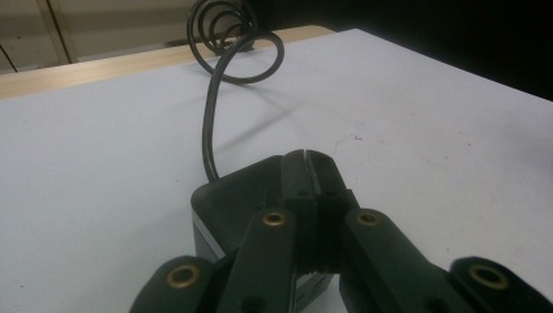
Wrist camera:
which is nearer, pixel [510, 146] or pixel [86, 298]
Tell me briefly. Pixel [86, 298] is closer to the camera.
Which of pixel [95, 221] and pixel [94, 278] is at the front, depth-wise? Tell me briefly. Pixel [94, 278], I think.
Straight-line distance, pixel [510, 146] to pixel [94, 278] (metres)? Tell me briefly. That's roughly 0.392 m.
